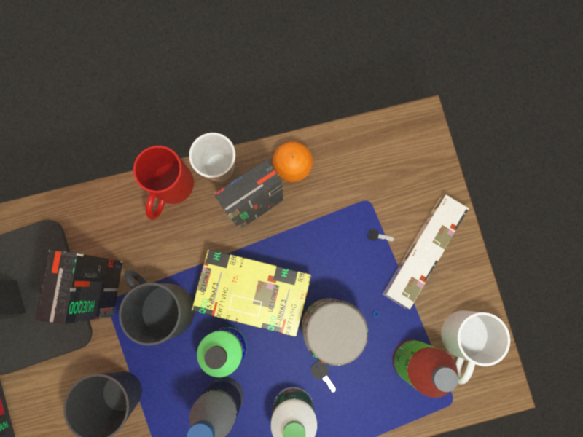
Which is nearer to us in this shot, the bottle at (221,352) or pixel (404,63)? the bottle at (221,352)
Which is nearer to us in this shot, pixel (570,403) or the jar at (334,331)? the jar at (334,331)
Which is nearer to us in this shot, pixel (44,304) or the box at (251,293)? pixel (44,304)
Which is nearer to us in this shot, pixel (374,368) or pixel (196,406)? pixel (196,406)
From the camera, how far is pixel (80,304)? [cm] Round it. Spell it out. seventy centimetres
